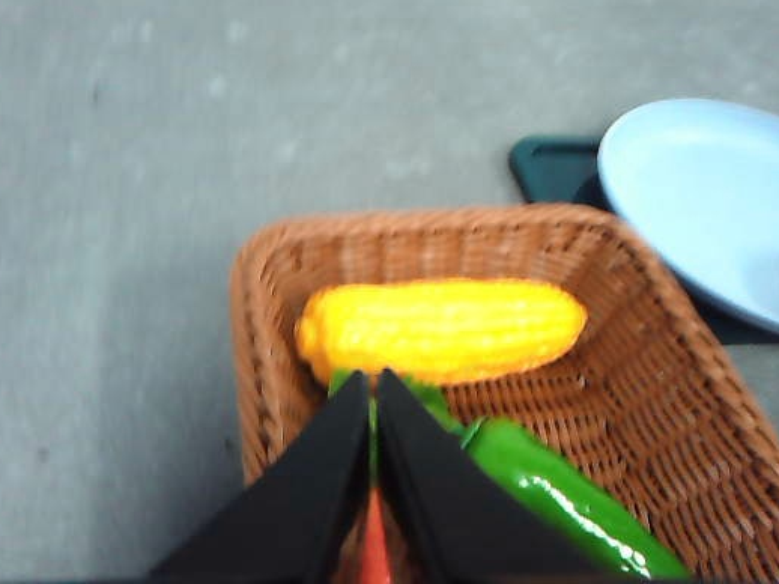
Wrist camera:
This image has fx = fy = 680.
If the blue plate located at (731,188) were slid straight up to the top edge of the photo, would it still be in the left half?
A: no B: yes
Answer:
A: no
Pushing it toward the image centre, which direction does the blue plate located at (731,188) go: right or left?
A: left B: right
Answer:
A: left
